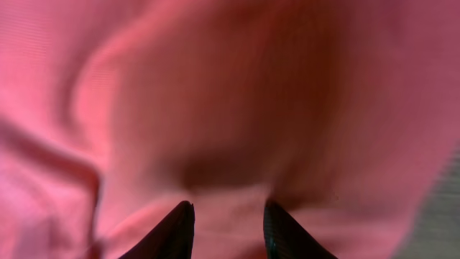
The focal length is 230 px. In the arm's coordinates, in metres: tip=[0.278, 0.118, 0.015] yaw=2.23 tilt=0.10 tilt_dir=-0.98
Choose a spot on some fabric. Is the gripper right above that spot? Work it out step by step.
Fabric: at (221, 103)
Going straight down, the gripper lands at: (232, 181)
Offset right in the picture ≈ -0.005 m
Offset up in the picture ≈ 0.039 m
Picture right, in the arm's axes = (cos(yaw), sin(yaw)) = (cos(2.23), sin(2.23)) = (-0.612, 0.790)
Picture up, in the arm's axes = (-sin(yaw), cos(yaw)) = (-0.790, -0.612)
Move = offset right × picture right + offset up × picture up = -0.005 × (-0.612, 0.790) + 0.039 × (-0.790, -0.612) = (-0.028, -0.028) m
Goal = tip + move = (0.278, 0.118) + (-0.028, -0.028) = (0.250, 0.090) m
Length of the move = √((-0.028)² + (-0.028)²) = 0.040 m
Lined up (within 0.02 m)? 0.040 ≥ 0.02, so no
